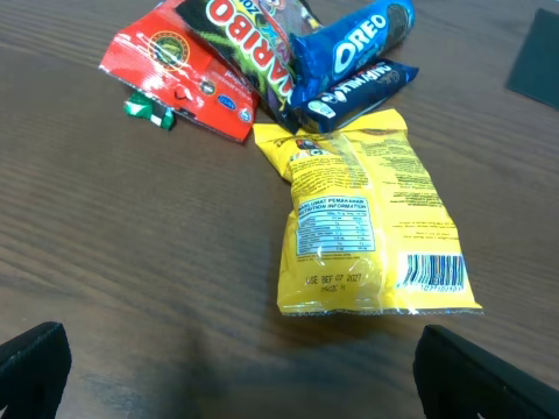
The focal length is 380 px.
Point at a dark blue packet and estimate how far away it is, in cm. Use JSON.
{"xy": [351, 98], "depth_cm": 28.2}
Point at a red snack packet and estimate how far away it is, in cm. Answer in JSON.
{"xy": [157, 58], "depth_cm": 26.3}
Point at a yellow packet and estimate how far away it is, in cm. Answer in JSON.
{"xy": [372, 261], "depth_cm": 19.2}
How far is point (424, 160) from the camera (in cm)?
28.8
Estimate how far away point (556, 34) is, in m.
0.421
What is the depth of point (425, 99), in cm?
33.2
